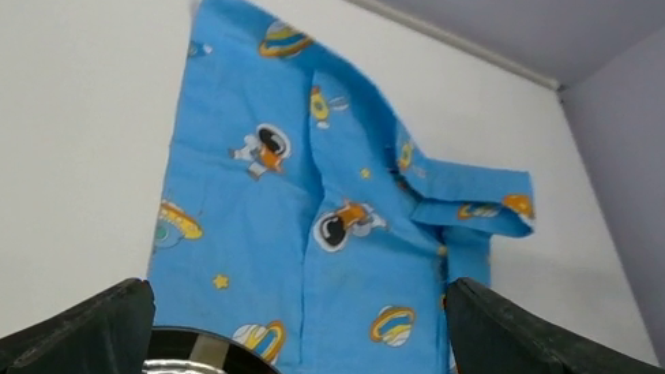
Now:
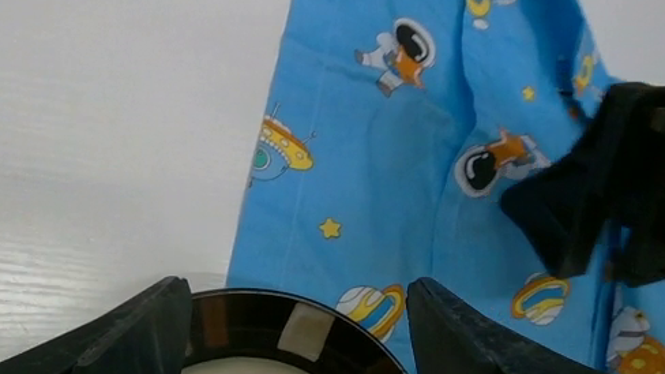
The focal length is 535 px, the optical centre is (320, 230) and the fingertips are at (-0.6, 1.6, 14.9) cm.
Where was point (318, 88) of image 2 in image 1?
[201, 177]
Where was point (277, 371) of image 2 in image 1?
out of view
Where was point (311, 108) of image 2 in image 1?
[198, 192]
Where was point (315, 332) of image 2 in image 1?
[214, 357]
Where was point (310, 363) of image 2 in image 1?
out of view
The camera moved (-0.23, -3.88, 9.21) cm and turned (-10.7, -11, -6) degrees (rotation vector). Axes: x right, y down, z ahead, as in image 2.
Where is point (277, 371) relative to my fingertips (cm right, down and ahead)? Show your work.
In image 1: out of view, so can't triangulate
Depth ≈ 26.3 cm
Right of the camera = (x - centre x) × depth / focal length = (277 - 320) × 26.3 / 535 = -2.1 cm
Down from the camera = (y - centre y) × depth / focal length = (371 - 230) × 26.3 / 535 = 6.9 cm
From the fingertips = (right, down, depth) - fingertips = (-2.1, 6.9, 26.3) - (-0.6, 1.6, 14.9) = (-1.5, 5.3, 11.4) cm
Would closing now pinch that exact spot? no
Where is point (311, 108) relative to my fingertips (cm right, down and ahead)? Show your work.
In image 1: (198, 192)
Lens distortion: small
With the camera's turn undone = (198, 192) rotated by (10.7, 11, 6) degrees = (311, 84)
Shift in y = 84 - 108 = -24 px
Pixels from centre = 84 - 230 = -146 px
Depth = (focal length × move down - pixels from centre × move ahead) / shift = (535 × (-3.88) - (-146) × 9.21) / (-24) = (-2075.8 - (-1344.66)) / (-24) = -731.14 / (-24) = 30.5 cm
Right of the camera = (x - centre x) × depth / focal length = (311 - 320) × 30.5 / 535 = -0.5 cm
Down from the camera = (y - centre y) × depth / focal length = (108 - 230) × 30.5 / 535 = -7.0 cm
From the fingertips = (right, down, depth) - fingertips = (-0.5, -7.0, 30.5) - (-0.6, 1.6, 14.9) = (0.1, -8.6, 15.6) cm
Would closing now pinch that exact spot? no
